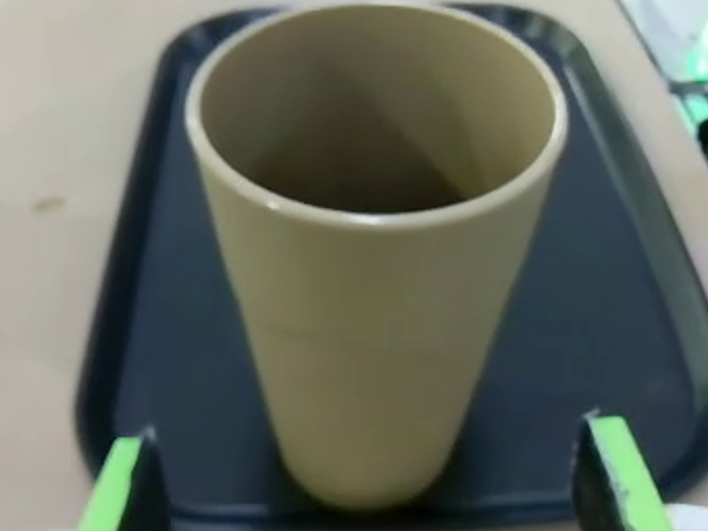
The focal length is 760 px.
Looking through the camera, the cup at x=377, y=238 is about 141 mm away.
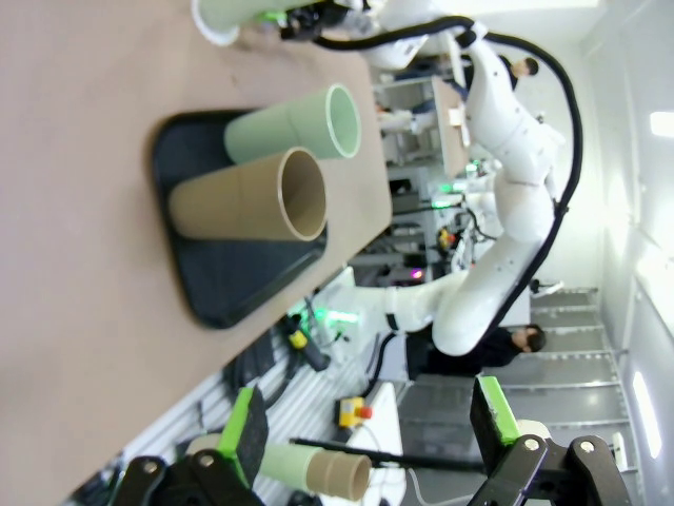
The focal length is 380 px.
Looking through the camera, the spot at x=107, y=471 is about 408 mm away.
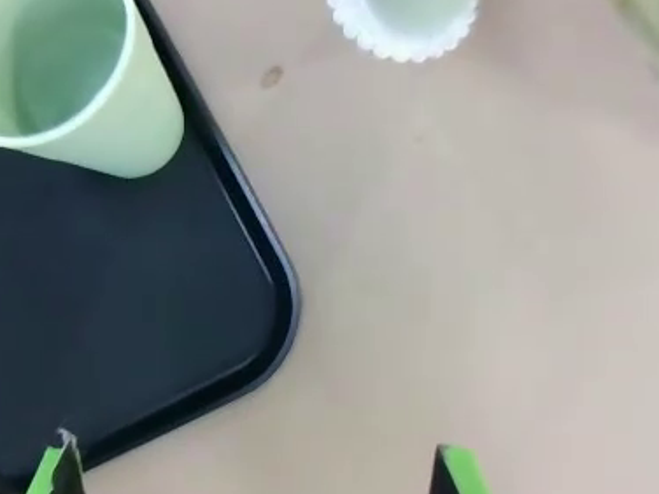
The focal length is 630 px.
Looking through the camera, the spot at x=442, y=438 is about 377 mm away.
